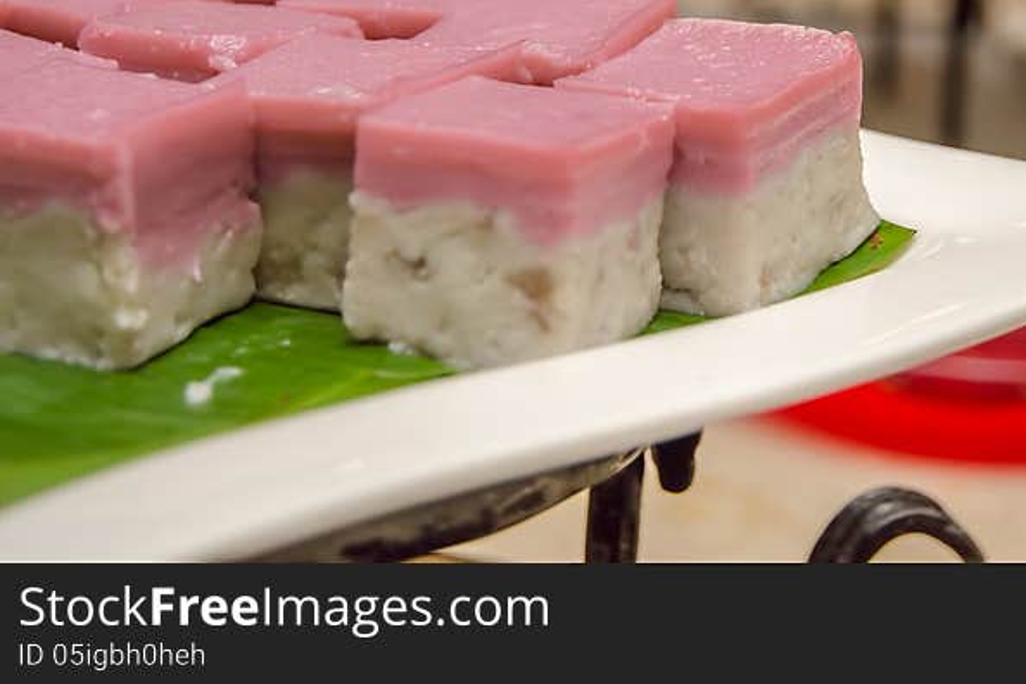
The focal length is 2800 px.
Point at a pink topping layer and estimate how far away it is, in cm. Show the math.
Location: (520, 154)
Opposite edges: (358, 147), (669, 164)
Apparent size = √((669 - 358)² + (164 - 147)²) = 311 px
True size ≈ 5.0 cm
Depth = focal length · true size / apparent size = 2800 · 5.0 / 311 = 45.0 cm
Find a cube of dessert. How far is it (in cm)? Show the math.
Location: (506, 223)
Opposite edges: (351, 261), (662, 182)
Apparent size = √((662 - 351)² + (261 - 182)²) = 321 px
True size ≈ 5.2 cm
Depth = focal length · true size / apparent size = 2800 · 5.2 / 321 = 45.4 cm
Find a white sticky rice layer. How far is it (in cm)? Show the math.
Location: (496, 284)
Opposite edges: (348, 277), (658, 287)
Apparent size = √((658 - 348)² + (287 - 277)²) = 310 px
True size ≈ 5.0 cm
Depth = focal length · true size / apparent size = 2800 · 5.0 / 310 = 45.2 cm
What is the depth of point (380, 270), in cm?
45.7
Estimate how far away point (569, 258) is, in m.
0.44
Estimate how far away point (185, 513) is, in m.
0.39
